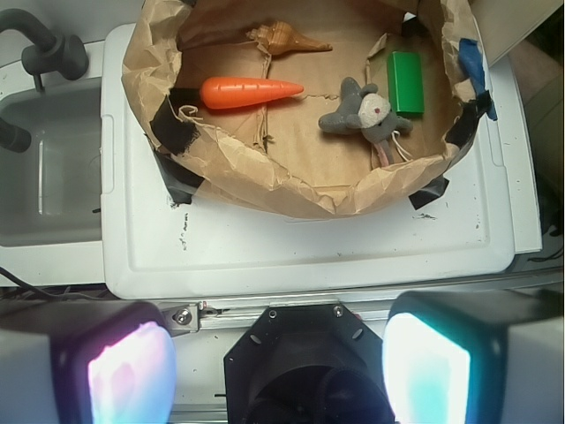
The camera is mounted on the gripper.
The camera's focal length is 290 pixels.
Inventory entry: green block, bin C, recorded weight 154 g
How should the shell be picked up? Gently, around its thicker middle
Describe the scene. A brown paper bag patched with dark tape lies open on a white surface, holding a shell, a toy carrot, a gray plush animal and a green block. A gray sink with a dark faucet is on the left. Parts of a black gripper with brightly glowing fingertips show at the bottom.
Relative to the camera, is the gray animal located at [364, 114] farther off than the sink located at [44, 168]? Nope
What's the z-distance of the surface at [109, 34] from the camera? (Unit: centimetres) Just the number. 30.8
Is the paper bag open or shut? Open
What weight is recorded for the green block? The recorded weight of the green block is 154 g.
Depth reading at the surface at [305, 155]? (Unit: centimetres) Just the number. 28.0
